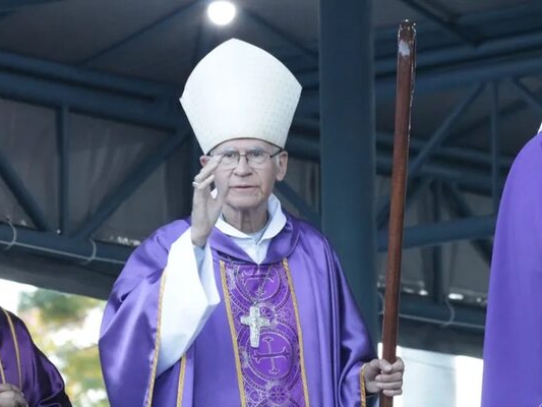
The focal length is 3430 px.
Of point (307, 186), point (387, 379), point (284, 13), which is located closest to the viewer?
point (387, 379)

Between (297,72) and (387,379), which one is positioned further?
(297,72)

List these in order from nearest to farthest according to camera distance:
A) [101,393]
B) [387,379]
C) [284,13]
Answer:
[387,379]
[284,13]
[101,393]

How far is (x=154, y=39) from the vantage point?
68.6ft

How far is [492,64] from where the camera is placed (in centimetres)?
2065

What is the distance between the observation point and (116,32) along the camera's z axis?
68.1 feet

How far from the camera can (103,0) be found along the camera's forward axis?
19877 mm

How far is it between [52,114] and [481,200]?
5277mm

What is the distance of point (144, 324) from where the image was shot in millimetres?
9378

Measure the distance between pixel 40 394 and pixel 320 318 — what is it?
4.27 ft

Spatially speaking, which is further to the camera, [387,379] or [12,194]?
[12,194]

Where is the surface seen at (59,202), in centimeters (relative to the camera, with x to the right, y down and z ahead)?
(-133, 0, 2159)

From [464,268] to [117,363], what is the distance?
55.2 ft

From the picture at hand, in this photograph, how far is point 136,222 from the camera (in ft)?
74.9

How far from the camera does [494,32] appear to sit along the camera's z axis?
20.6 metres

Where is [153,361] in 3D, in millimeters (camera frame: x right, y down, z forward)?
(-321, 430, 9334)

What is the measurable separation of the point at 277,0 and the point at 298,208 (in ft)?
8.87

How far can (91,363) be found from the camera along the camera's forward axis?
38397 millimetres

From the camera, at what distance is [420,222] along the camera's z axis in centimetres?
2544

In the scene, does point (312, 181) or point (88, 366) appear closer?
point (312, 181)

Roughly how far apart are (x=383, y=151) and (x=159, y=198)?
189 cm

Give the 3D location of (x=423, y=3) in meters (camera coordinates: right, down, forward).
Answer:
(0.88, -1.16, 19.89)

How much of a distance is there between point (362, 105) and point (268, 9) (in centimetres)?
334
